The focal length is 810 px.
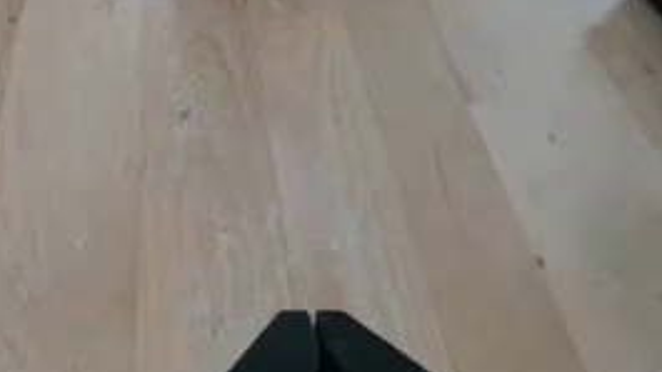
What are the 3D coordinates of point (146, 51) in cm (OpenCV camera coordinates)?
(-7.2, -5.2, 30.6)

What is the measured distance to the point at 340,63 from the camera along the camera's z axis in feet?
1.140

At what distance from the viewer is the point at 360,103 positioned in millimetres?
330

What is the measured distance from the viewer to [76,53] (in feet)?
0.952

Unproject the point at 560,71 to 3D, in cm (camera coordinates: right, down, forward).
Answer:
(10.9, -5.5, 40.9)

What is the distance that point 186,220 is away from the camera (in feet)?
0.812

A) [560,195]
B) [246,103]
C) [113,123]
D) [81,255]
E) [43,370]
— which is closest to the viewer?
[43,370]

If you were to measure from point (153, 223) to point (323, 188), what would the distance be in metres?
0.066

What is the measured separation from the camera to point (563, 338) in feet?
0.879

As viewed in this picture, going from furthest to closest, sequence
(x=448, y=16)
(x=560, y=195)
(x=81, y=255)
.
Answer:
(x=448, y=16)
(x=560, y=195)
(x=81, y=255)

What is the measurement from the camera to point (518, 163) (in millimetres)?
336

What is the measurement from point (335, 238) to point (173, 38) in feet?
0.372

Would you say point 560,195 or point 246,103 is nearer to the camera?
point 246,103

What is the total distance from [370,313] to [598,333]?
0.267 feet

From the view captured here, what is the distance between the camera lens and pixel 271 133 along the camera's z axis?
0.296 metres

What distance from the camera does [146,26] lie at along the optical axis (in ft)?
1.048

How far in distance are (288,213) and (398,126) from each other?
0.259 ft

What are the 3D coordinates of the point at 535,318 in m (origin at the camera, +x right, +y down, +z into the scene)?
(0.065, 0.043, 0.270)

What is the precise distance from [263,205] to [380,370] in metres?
0.182

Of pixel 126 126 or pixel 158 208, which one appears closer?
pixel 158 208

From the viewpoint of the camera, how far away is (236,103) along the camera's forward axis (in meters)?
0.301

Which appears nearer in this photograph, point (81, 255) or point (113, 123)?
point (81, 255)

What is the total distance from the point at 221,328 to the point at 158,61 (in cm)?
12.5
